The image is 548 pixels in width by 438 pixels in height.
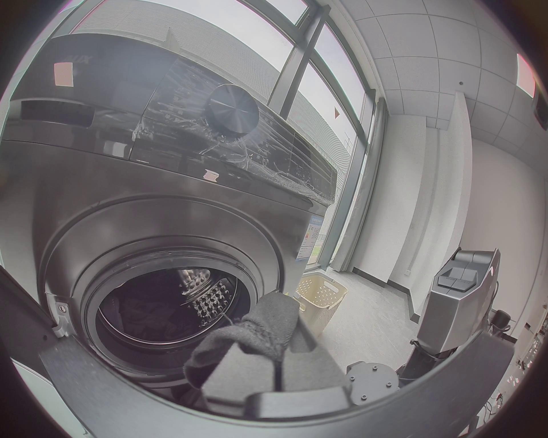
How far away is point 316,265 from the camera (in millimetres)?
1877

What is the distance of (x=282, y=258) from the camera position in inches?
11.32

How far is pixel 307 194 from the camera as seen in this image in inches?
10.35

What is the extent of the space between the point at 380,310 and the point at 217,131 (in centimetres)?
187.6

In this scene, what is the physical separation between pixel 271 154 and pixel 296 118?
1.007 metres

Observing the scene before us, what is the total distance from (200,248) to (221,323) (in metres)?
0.278

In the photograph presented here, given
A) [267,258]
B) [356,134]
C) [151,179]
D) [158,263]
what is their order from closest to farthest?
[151,179] → [158,263] → [267,258] → [356,134]

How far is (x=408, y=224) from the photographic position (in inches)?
64.82

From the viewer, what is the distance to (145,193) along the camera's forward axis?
0.111 m

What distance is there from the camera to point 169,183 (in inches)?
4.84

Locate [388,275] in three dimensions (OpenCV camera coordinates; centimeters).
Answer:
(171.3, 85.4, 178.3)

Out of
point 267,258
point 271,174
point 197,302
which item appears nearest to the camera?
point 271,174

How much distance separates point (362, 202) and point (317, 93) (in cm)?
146.7

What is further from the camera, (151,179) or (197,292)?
(197,292)

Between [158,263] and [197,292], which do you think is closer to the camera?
[158,263]

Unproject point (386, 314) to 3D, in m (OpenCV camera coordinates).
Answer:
(1.142, 0.976, 1.103)

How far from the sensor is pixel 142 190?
0.109 metres

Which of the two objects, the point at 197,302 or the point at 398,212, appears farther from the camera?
the point at 398,212

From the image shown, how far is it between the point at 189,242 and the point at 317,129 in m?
1.366

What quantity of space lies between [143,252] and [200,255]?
0.070 metres

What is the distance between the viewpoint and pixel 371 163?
5.940 ft

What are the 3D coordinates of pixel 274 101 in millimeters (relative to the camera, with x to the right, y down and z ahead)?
(10, -741, 783)

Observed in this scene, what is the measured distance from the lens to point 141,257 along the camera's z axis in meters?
0.126
